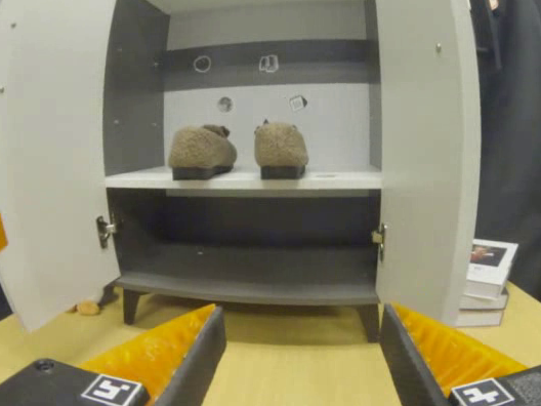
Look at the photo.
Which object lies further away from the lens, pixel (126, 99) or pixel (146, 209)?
Pixel (146, 209).
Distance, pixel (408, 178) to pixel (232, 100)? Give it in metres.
Approximately 0.522 metres.
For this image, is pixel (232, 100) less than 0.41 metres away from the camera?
No.
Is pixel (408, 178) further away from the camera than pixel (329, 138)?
No.
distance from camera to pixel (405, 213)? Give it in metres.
Approximately 0.337 metres.
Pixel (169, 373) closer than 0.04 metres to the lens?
No.
